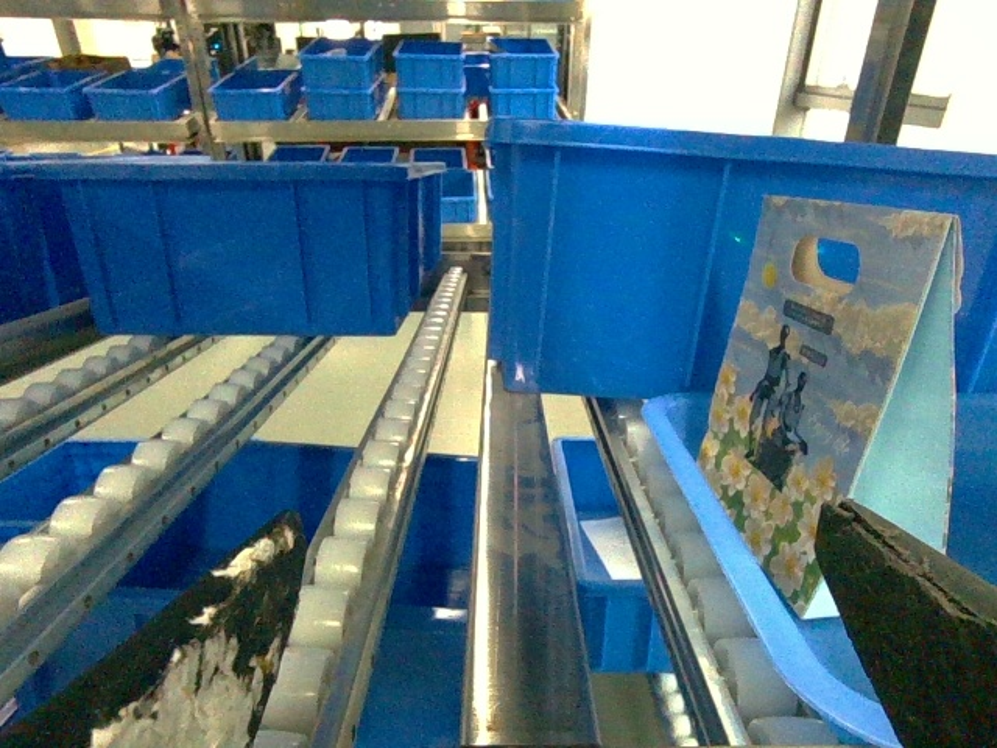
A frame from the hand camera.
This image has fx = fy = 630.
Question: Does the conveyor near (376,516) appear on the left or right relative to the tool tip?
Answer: left

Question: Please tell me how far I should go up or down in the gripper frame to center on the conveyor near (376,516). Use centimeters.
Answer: 16.0cm down

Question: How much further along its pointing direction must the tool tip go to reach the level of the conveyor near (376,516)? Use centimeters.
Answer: ~17.9cm

